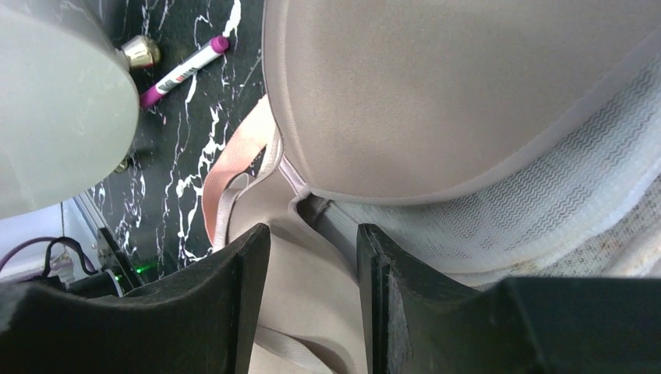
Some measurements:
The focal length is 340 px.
**How far off is the purple-capped pen from the hand's fingertips, in inches?**
Roughly 6.0 inches

**Compute the lateral displacement of the pink strap from the center of the fingertips. Use inches.**
1.5 inches to the left

**How far ahead along the tool axis is the pink strap from the TCP, in inches?**
Roughly 3.1 inches

